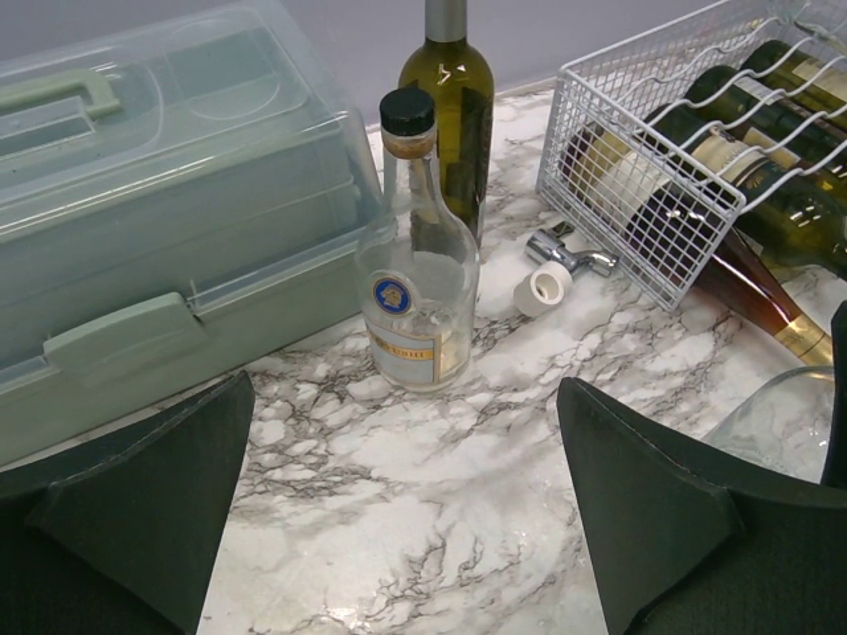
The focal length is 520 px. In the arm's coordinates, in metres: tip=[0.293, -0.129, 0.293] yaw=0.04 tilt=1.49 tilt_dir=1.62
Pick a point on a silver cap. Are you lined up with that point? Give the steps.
Silver cap: at (440, 23)
Spot straight below the gripper: (430, 572)
Gap right in the image ≈ 0.013 m
Gap up in the image ≈ 0.289 m
Image right, in the arm's axes = (cos(yaw), sin(yaw)) = (cos(0.04), sin(0.04)) = (0.999, 0.040)
Image up, in the arm's axes = (-sin(yaw), cos(yaw)) = (-0.040, 0.999)
Move = gap right * image right + gap up * image up = 0.013 * (0.999, 0.040) + 0.289 * (-0.040, 0.999) = (0.001, 0.289) m
New position = tip + move = (0.293, -0.129) + (0.001, 0.289) = (0.294, 0.160) m
Distance to move = sqrt(0.001^2 + 0.289^2) = 0.289 m
Lined up (within 0.02 m)? 0.289 >= 0.02, so no
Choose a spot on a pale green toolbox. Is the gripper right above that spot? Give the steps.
Pale green toolbox: at (189, 185)
Spot straight below the gripper: (430, 572)
Gap right in the image ≈ -0.143 m
Gap up in the image ≈ 0.181 m
Image right, in the arm's axes = (cos(yaw), sin(yaw)) = (cos(0.04), sin(0.04)) = (0.999, 0.040)
Image up, in the arm's axes = (-sin(yaw), cos(yaw)) = (-0.040, 0.999)
Move = gap right * image right + gap up * image up = -0.143 * (0.999, 0.040) + 0.181 * (-0.040, 0.999) = (-0.150, 0.175) m
New position = tip + move = (0.293, -0.129) + (-0.150, 0.175) = (0.143, 0.046) m
Distance to move = sqrt((-0.150)^2 + 0.175^2) = 0.230 m
Lined up (within 0.02 m)? 0.230 >= 0.02, so no
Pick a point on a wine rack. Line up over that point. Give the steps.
Wine rack: at (601, 98)
Spot straight below the gripper: (430, 572)
Gap right in the image ≈ 0.149 m
Gap up in the image ≈ 0.336 m
Image right, in the arm's axes = (cos(yaw), sin(yaw)) = (cos(0.04), sin(0.04)) = (0.999, 0.040)
Image up, in the arm's axes = (-sin(yaw), cos(yaw)) = (-0.040, 0.999)
Move = gap right * image right + gap up * image up = 0.149 * (0.999, 0.040) + 0.336 * (-0.040, 0.999) = (0.135, 0.342) m
New position = tip + move = (0.293, -0.129) + (0.135, 0.342) = (0.428, 0.213) m
Distance to move = sqrt(0.135^2 + 0.342^2) = 0.368 m
Lined up before moving (within 0.02 m)? 0.368 >= 0.02, so no
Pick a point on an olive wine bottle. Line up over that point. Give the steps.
Olive wine bottle: at (445, 66)
Spot straight below the gripper: (430, 572)
Gap right in the image ≈ 0.015 m
Gap up in the image ≈ 0.287 m
Image right, in the arm's axes = (cos(yaw), sin(yaw)) = (cos(0.04), sin(0.04)) = (0.999, 0.040)
Image up, in the arm's axes = (-sin(yaw), cos(yaw)) = (-0.040, 0.999)
Move = gap right * image right + gap up * image up = 0.015 * (0.999, 0.040) + 0.287 * (-0.040, 0.999) = (0.004, 0.287) m
New position = tip + move = (0.293, -0.129) + (0.004, 0.287) = (0.297, 0.158) m
Distance to move = sqrt(0.004^2 + 0.287^2) = 0.287 m
Lined up before moving (within 0.02 m)? 0.287 >= 0.02, so no
